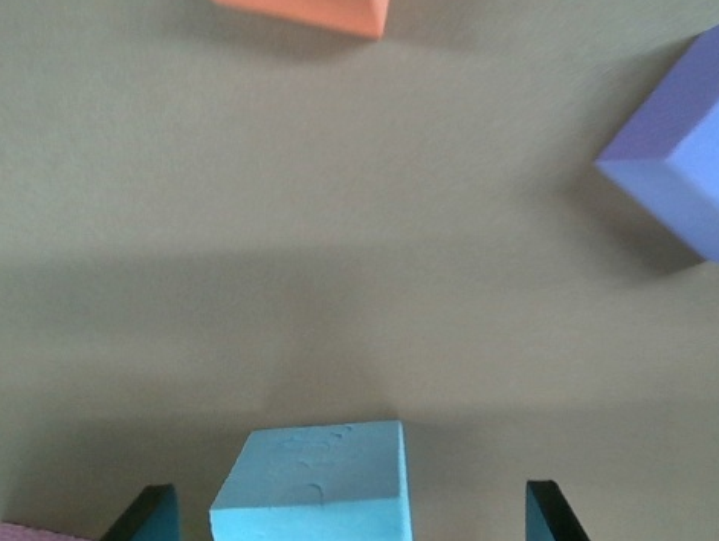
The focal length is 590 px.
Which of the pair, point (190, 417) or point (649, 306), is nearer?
point (649, 306)

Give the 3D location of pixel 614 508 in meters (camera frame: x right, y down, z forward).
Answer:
(0.105, 0.098, 0.236)

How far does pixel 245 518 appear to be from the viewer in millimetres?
180

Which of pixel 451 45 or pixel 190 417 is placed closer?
pixel 451 45

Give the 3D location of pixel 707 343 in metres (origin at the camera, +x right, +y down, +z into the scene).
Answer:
(0.136, 0.028, 0.222)

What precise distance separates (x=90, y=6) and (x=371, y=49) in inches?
4.07

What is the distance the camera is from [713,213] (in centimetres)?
16.6

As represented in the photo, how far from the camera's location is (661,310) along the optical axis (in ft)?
0.728

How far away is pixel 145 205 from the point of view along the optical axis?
0.756 feet

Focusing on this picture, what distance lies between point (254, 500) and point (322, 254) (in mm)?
91

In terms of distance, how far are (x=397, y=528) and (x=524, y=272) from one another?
10.4 cm

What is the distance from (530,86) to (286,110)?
0.090m

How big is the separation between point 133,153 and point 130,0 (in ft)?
0.179

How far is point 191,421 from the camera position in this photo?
0.243 m

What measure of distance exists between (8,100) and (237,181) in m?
0.091

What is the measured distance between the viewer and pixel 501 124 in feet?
0.708

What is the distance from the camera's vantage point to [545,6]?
208 millimetres

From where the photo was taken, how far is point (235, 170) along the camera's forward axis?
226 mm

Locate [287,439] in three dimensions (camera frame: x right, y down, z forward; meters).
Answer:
(-0.027, 0.065, 0.229)

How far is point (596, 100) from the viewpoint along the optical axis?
21.2 centimetres

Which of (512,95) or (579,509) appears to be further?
(579,509)
